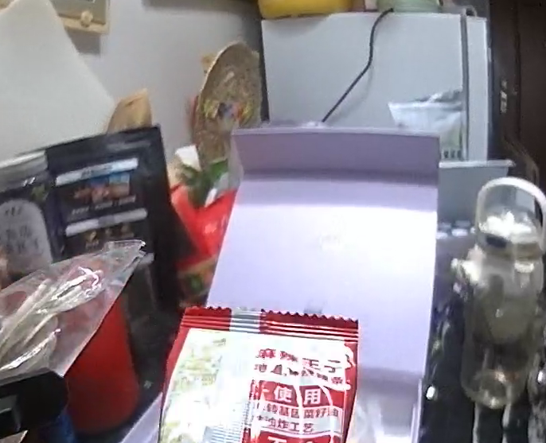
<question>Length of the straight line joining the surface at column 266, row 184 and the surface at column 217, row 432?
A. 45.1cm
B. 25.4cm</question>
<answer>A. 45.1cm</answer>
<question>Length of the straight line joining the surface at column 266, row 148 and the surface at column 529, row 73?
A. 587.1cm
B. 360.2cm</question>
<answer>B. 360.2cm</answer>
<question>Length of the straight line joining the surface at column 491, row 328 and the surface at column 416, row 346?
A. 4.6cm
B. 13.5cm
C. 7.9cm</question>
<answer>C. 7.9cm</answer>
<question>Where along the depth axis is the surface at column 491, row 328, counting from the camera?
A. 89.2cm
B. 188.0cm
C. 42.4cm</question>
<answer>C. 42.4cm</answer>
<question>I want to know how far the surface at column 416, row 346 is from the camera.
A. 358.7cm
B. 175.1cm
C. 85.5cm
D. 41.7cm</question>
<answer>D. 41.7cm</answer>
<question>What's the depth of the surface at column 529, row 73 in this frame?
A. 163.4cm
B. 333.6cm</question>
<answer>B. 333.6cm</answer>
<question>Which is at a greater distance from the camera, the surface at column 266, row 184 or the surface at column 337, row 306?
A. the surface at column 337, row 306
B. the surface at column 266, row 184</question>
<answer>B. the surface at column 266, row 184</answer>
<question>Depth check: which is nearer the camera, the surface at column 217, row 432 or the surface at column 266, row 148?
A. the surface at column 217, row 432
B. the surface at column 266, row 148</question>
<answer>A. the surface at column 217, row 432</answer>
